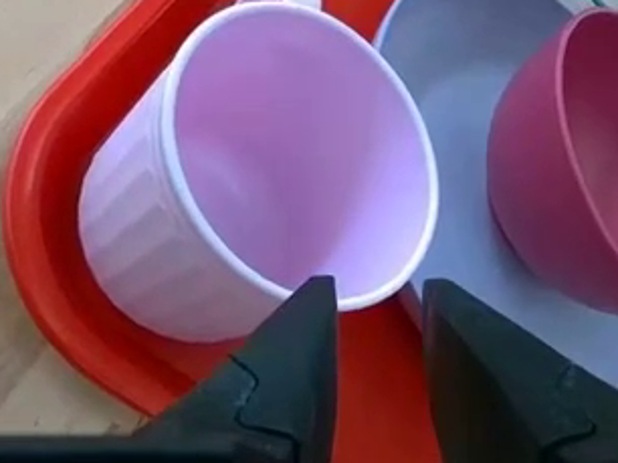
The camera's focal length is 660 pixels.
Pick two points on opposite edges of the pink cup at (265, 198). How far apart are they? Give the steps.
True size ≈ 10.7 cm
Edge pixels: (157, 333), (380, 56)
Size in pixels = √((380 − 157)² + (333 − 56)²) = 356 px
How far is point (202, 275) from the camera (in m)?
0.156
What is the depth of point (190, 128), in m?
0.233
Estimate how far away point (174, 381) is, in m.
0.212
